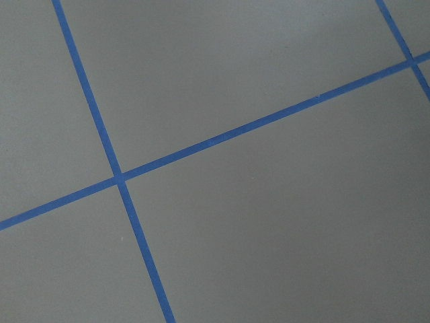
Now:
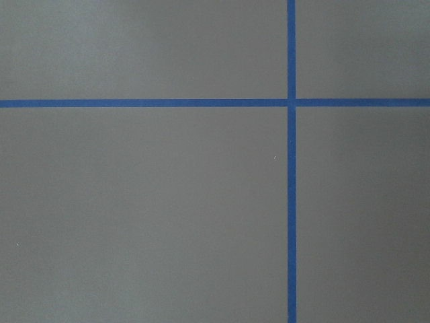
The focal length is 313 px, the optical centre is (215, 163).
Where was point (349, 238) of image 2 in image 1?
[220, 286]
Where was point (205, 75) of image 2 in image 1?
[26, 184]
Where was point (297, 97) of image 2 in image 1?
[122, 171]
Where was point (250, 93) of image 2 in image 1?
[76, 185]
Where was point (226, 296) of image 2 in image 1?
out of view
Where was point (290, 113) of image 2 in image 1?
[122, 189]
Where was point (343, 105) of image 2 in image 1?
[168, 163]
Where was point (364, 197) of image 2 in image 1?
[219, 240]
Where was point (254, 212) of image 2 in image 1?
[121, 301]
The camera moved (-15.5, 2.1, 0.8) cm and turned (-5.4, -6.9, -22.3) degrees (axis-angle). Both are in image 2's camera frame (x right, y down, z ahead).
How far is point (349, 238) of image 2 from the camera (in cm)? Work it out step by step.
In image 1: (220, 286)
Lens distortion: small
Corrected for the turn = (220, 286) rotated by (5.4, 6.9, 22.3) degrees = (216, 254)
Parallax in x = 216 - 349 = -133 px
Pixels from centre = 216 - 215 = 1 px
Depth = (focal length × move right - pixels from centre × move ahead) / parallax = (313 × (-15.5) - 1 × 0.8) / (-133) = (-4851.5 - 0.8) / (-133) = -4852.3 / (-133) = 36.5 cm
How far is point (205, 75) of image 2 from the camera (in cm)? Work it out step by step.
In image 1: (26, 184)
Lens distortion: small
Corrected for the turn = (26, 184) rotated by (5.4, 6.9, 22.3) degrees = (83, 92)
Parallax in x = 83 - 205 = -122 px
Pixels from centre = 83 - 215 = -132 px
Depth = (focal length × move right - pixels from centre × move ahead) / parallax = (313 × (-15.5) - (-132) × 0.8) / (-122) = (-4851.5 - (-105.6)) / (-122) = -4745.9 / (-122) = 38.9 cm
